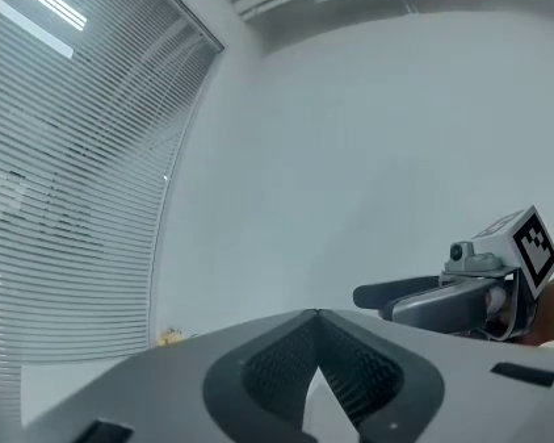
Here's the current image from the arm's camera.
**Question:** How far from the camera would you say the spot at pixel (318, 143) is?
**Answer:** I'd say 33.6 inches.

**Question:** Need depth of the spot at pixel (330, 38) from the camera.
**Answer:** 39.8 inches, roughly.

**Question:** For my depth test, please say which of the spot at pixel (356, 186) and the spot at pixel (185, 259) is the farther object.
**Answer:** The spot at pixel (185, 259).

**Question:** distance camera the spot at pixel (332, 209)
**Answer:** Depth: 29.6 inches.

